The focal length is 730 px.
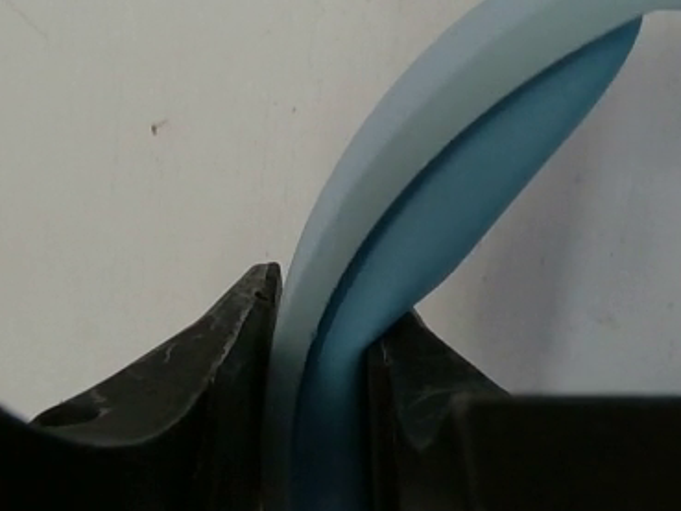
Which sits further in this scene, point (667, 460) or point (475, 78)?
point (475, 78)

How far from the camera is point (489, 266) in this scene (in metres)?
0.219

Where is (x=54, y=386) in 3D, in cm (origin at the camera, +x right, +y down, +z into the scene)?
(-13.8, 6.3, 35.5)

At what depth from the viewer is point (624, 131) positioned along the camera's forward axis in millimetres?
189

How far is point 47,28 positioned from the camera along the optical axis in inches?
11.86

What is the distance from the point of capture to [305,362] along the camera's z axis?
0.388 ft

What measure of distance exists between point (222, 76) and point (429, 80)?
0.531 feet

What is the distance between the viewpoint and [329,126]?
238 mm

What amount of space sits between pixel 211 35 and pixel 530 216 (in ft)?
0.428

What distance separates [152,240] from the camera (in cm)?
29.5

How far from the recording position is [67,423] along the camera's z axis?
0.083 m

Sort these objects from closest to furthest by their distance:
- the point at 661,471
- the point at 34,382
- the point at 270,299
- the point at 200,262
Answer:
the point at 661,471, the point at 270,299, the point at 200,262, the point at 34,382

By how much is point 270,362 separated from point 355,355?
0.016 m

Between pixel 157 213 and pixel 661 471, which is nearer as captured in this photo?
pixel 661 471

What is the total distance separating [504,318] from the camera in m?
0.220

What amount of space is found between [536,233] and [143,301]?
0.172m

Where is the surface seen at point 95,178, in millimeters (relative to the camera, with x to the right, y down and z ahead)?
(-104, -33, 306)

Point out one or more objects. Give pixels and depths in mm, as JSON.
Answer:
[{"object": "light blue headphones", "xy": [510, 34], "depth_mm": 105}]
